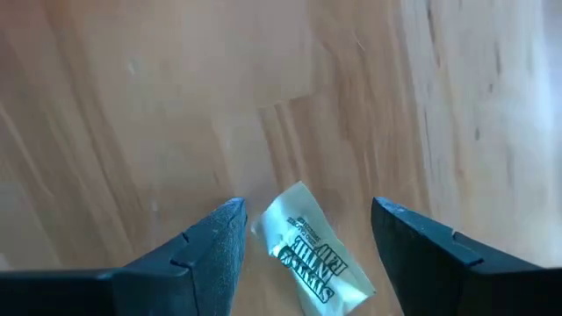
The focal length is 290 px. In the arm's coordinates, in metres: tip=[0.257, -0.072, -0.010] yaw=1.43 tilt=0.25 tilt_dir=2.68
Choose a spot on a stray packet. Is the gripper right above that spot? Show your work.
Stray packet: pixel (291, 227)
Going straight down, the gripper lands at: (311, 205)
Offset right in the picture ≈ -0.008 m
Offset up in the picture ≈ -0.007 m
Picture right, in the arm's axes = (cos(yaw), sin(yaw)) = (cos(1.43), sin(1.43)) = (0.140, 0.990)
Picture up, in the arm's axes = (-sin(yaw), cos(yaw)) = (-0.990, 0.140)
Move = offset right × picture right + offset up × picture up = -0.008 × (0.140, 0.990) + (-0.007) × (-0.990, 0.140) = (0.006, -0.009) m
Target = tip + move = (0.257, -0.072) + (0.006, -0.009) = (0.263, -0.081) m
Length of the move = √(0.006² + (-0.009)²) = 0.011 m
Lined up (within 0.02 m)? 0.011 < 0.02, so yes
